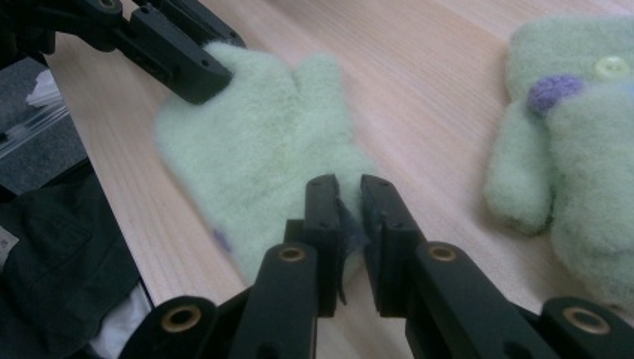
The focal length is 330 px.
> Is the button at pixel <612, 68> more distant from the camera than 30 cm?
No.
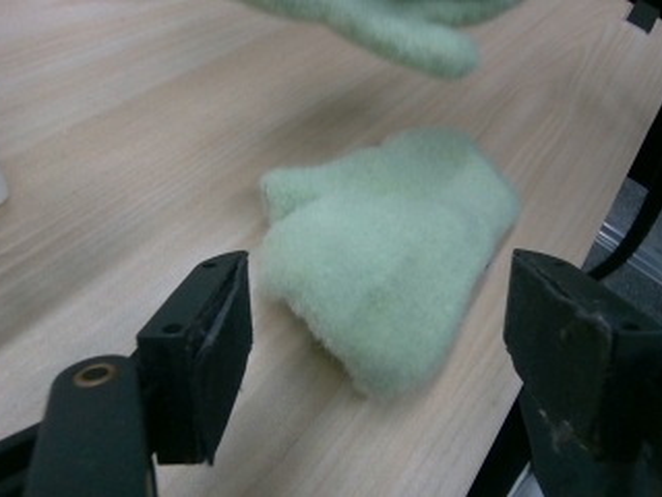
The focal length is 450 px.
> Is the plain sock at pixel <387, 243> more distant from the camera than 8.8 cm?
Yes.
